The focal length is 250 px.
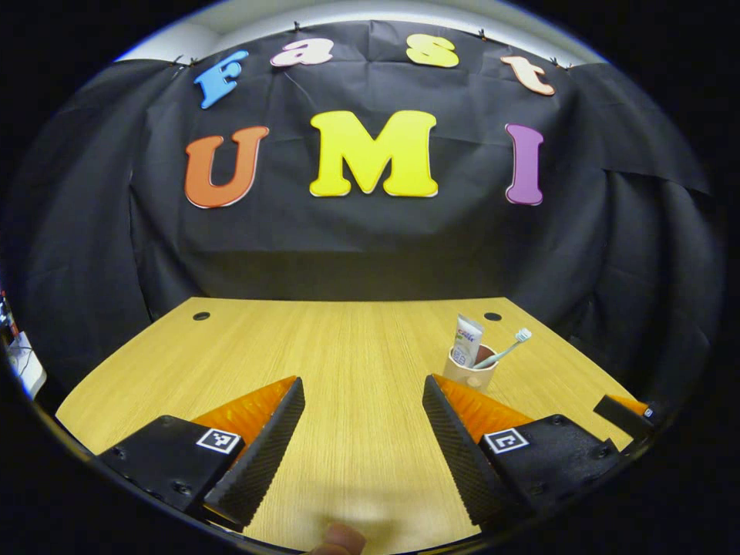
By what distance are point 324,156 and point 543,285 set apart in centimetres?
78.3

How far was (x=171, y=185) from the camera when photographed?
0.511 meters

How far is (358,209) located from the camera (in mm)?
585

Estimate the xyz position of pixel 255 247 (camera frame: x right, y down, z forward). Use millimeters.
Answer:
(-306, -91, 606)

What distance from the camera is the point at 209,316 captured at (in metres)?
0.557

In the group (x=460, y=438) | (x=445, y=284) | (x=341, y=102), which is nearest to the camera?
(x=460, y=438)

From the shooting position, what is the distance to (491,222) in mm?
618

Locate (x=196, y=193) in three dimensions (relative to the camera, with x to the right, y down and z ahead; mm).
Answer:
(-497, -278, 538)

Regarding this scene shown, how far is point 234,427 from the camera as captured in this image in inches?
3.07

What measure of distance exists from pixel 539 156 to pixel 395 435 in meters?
0.854

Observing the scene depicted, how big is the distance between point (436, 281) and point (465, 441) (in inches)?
24.64

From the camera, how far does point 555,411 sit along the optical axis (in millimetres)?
252

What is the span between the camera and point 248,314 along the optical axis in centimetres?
58.4

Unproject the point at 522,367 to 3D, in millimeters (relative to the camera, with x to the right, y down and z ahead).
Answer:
(301, 199, 389)

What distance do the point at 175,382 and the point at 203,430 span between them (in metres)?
0.401

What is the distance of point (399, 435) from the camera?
26.3 cm

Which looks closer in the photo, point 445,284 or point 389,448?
point 389,448

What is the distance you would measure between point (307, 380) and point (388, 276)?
376 mm

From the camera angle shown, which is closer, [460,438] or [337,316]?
[460,438]

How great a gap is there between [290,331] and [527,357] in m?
0.528

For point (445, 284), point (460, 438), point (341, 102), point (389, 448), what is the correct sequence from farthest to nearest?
point (445, 284) > point (341, 102) > point (389, 448) > point (460, 438)

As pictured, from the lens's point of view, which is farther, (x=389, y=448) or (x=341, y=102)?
(x=341, y=102)

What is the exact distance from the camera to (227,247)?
1.969ft
